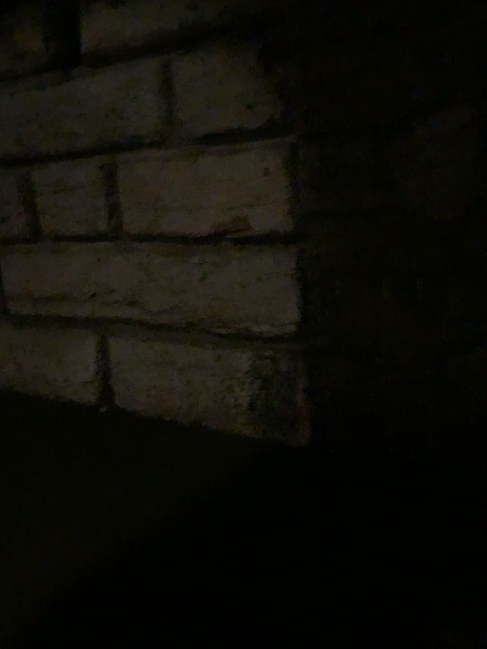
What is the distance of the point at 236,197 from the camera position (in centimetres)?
244

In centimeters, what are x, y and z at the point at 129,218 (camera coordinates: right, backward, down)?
(-58, -277, -51)

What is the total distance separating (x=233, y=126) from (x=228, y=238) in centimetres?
49

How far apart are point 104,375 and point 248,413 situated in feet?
3.13

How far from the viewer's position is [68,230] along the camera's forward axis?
2998 mm

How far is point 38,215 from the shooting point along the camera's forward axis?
3105mm

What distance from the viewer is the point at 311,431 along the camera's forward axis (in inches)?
102

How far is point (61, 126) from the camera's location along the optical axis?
2.85 m

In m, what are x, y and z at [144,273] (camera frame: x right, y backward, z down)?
(-0.51, -2.82, -0.23)

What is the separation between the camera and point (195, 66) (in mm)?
2385

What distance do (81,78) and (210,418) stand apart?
186cm

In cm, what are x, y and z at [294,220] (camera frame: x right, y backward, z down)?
(22, -232, -42)

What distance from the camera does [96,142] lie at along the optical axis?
9.11 feet

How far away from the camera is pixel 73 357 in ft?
10.6

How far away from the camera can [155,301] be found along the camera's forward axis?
9.30 ft
